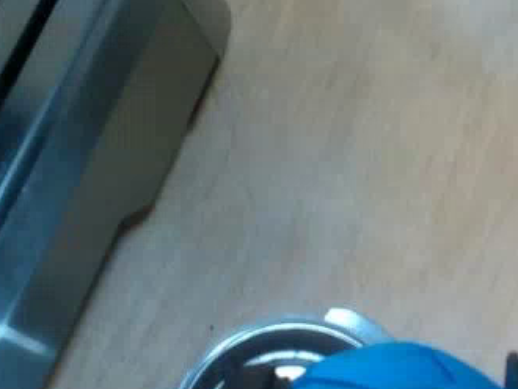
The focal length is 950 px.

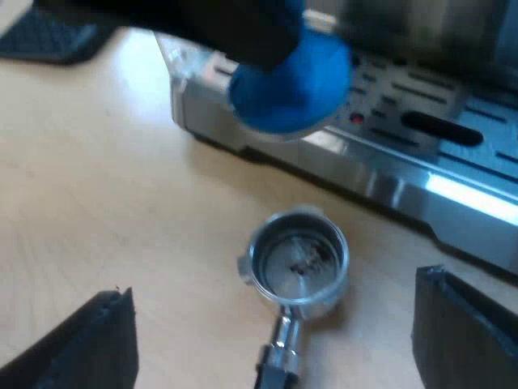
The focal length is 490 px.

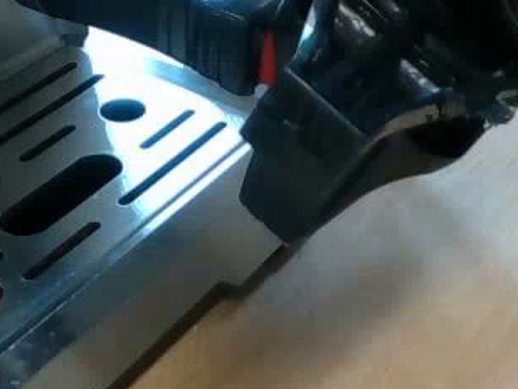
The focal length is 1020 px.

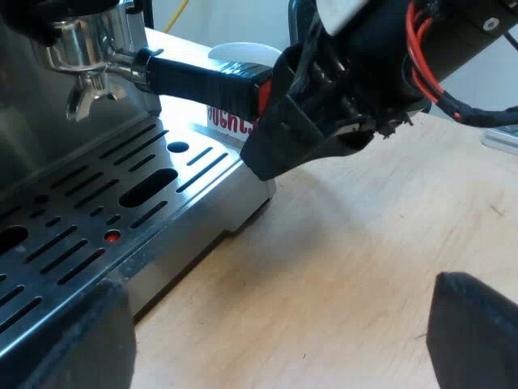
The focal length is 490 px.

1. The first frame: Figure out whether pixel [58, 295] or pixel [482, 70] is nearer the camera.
Pixel [58, 295].
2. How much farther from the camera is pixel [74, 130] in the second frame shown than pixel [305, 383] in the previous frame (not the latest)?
3.4 inches.
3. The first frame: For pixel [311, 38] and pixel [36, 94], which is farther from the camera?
Pixel [311, 38].
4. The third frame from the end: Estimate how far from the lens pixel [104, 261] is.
14.8 inches.
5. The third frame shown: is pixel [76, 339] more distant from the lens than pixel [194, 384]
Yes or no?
No.
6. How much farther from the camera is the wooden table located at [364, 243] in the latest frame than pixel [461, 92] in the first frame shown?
4.0 inches.
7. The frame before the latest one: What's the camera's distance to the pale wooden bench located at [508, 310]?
16.4 inches.
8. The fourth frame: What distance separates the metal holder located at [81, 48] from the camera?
11.2 inches.
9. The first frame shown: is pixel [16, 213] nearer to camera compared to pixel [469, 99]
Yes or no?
Yes.
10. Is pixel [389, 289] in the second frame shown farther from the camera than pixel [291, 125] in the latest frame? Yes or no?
Yes.
